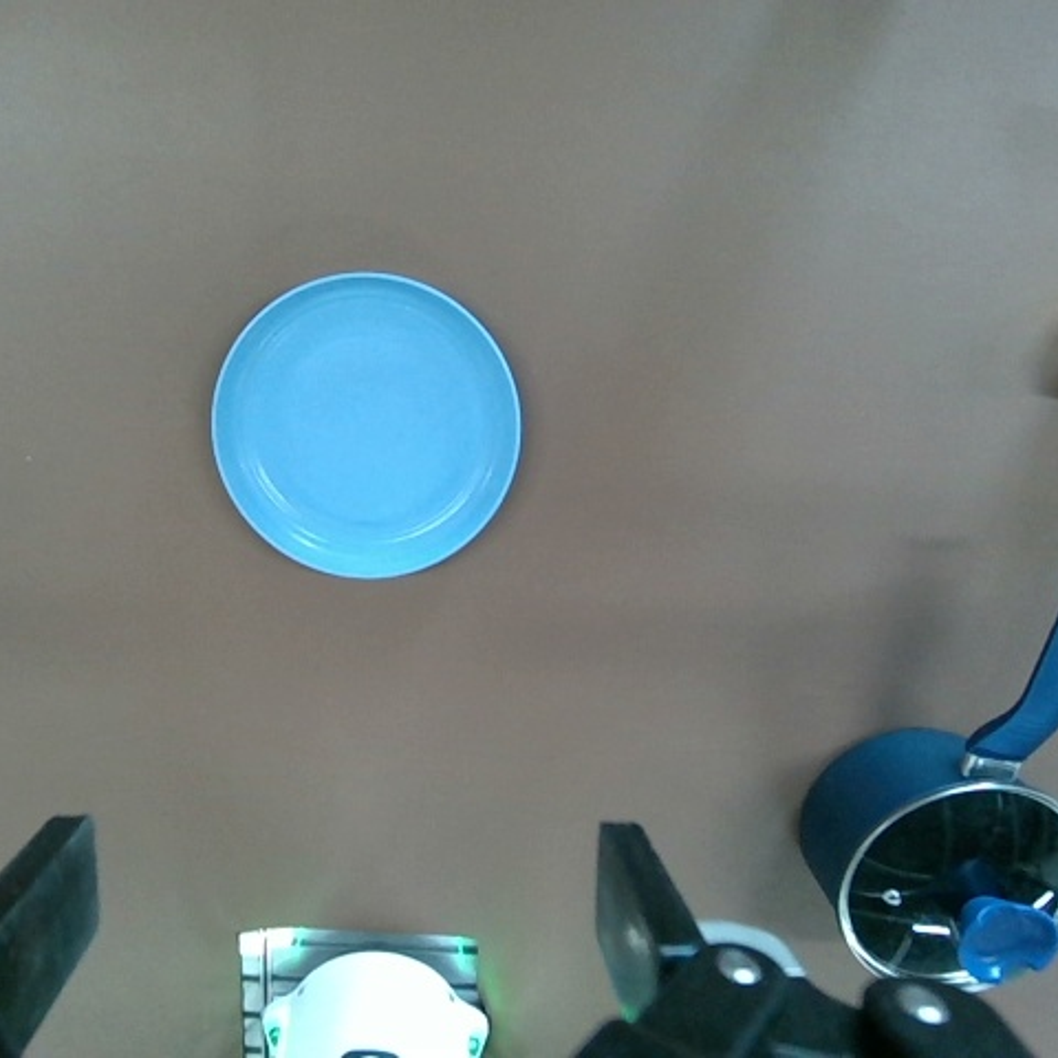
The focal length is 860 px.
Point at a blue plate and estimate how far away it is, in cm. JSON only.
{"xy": [369, 428], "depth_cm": 56.8}
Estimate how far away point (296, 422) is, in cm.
56.6
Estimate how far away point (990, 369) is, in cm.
55.3
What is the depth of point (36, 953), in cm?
12.6
